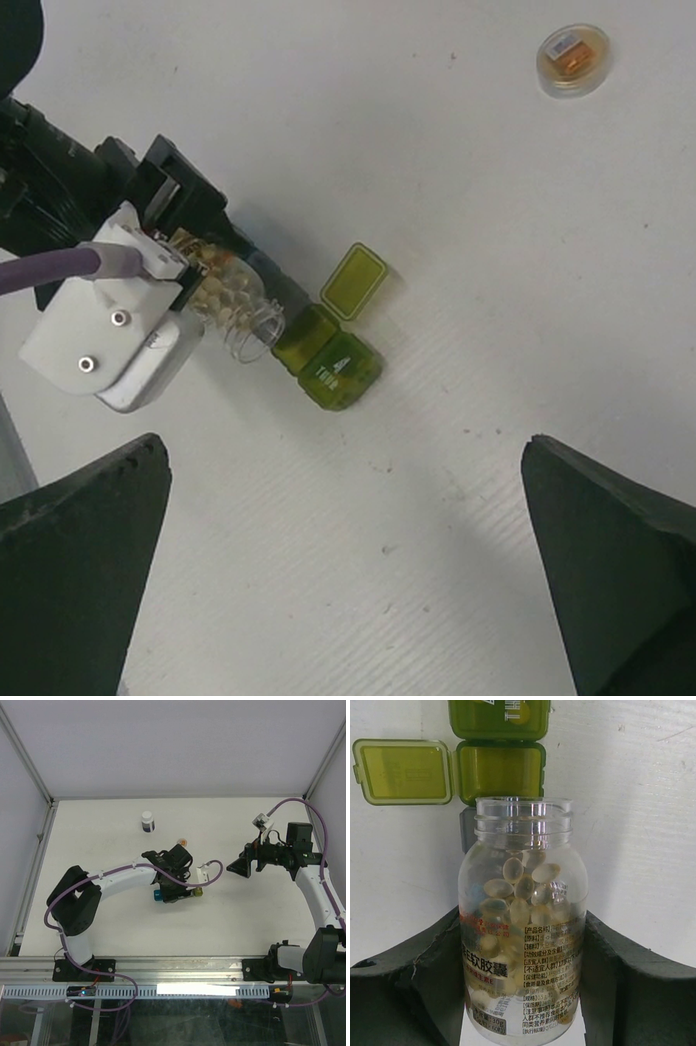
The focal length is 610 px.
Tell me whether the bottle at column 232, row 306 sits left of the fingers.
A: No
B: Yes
B
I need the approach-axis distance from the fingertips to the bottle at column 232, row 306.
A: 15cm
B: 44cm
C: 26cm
A
